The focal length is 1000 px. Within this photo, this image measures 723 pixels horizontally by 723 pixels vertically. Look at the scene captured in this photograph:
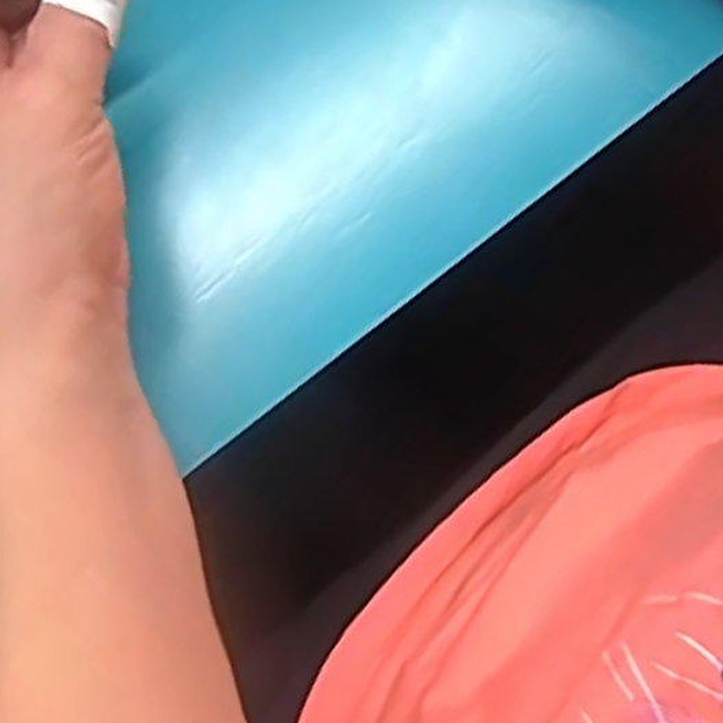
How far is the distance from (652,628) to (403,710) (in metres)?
0.11

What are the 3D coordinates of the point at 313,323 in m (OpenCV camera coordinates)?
(-0.017, -0.014, 0.335)

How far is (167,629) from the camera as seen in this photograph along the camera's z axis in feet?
0.91

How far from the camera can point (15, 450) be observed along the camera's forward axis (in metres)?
0.26

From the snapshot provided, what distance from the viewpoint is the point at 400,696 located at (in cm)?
38.8

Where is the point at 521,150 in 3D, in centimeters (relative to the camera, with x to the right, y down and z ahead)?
(5.3, -7.2, 33.8)

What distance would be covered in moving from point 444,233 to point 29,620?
17.4 centimetres

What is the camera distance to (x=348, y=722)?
15.89 inches

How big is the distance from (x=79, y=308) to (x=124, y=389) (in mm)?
31

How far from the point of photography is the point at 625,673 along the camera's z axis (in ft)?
0.98

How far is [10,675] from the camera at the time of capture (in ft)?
0.86

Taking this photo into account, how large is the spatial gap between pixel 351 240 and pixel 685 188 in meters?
0.33

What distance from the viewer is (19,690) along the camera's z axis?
0.861 ft

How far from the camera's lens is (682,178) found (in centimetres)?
59.4

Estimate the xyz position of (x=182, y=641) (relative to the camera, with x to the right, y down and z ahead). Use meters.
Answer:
(-0.050, 0.075, 0.283)

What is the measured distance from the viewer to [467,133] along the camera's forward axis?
1.097 feet
